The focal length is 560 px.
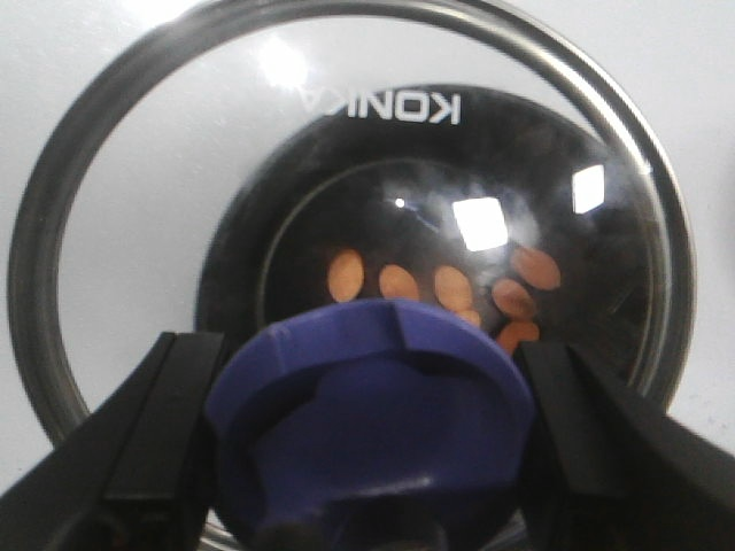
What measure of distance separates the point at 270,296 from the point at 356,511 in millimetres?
178

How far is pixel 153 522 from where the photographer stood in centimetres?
7.5

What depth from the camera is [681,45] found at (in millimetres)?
299

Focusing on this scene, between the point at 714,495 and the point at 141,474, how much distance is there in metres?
0.07

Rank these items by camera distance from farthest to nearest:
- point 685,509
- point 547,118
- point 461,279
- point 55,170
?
point 461,279 > point 547,118 > point 55,170 > point 685,509

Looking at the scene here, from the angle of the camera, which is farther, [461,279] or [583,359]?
[461,279]

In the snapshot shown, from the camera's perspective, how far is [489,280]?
284mm

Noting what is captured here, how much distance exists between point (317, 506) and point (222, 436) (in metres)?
0.02

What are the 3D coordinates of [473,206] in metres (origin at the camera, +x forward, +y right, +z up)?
(0.278, 0.052, 0.022)

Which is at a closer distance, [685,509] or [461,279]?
[685,509]

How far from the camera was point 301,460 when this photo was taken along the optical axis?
3.68 inches

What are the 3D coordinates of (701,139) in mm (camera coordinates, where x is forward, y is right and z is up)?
(300, 176, 58)

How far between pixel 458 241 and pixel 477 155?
0.148 ft

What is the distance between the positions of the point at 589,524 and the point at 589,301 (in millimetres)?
186

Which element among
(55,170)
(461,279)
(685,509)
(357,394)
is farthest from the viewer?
(461,279)

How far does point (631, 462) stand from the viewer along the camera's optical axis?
0.08m

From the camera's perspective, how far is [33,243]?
0.497ft

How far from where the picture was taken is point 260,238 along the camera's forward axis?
25.7cm

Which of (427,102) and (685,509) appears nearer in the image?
(685,509)

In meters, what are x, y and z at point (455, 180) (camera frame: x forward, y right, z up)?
(0.272, 0.042, 0.033)

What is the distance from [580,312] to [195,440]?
0.699ft

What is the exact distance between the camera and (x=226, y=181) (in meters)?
0.28

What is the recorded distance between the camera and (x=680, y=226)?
0.18m
